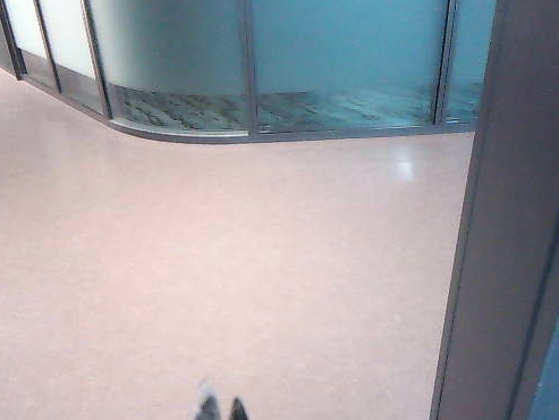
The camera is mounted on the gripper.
Operator: Which object has the greater depth, the point at column 203, row 304 or the point at column 229, row 215?
Robot: point at column 229, row 215
Operator: is the point at column 58, row 378 closer than 1.7 ft to the camera
Return a boolean.
Robot: false
Operator: Compare the point at column 306, row 410 with the point at column 186, row 209: which one is closer to the camera?
Robot: point at column 306, row 410
Operator: Give the depth of the point at column 137, row 28 relative to the camera. (in feet)
Robot: 8.1
Operator: Looking at this photo, what's the depth of the point at column 59, row 38? (in feet)
Robot: 9.8
Operator: Distance of the point at column 59, row 38 relative to the point at column 186, row 209? (in feet)
Robot: 5.4
